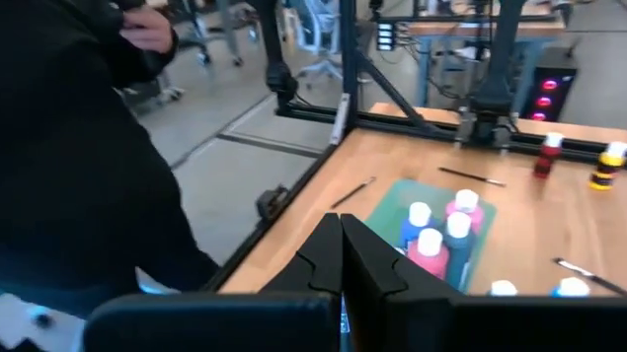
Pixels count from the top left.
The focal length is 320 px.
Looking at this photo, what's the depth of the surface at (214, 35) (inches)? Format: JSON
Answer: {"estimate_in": 173.4}
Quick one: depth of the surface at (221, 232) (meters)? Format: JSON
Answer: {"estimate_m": 1.870}
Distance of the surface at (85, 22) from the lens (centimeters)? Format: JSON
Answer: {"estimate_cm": 54.0}
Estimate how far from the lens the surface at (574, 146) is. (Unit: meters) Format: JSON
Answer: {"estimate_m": 0.767}
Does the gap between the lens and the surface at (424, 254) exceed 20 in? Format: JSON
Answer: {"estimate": false}
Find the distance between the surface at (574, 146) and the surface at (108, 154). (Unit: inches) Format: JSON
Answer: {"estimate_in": 40.1}
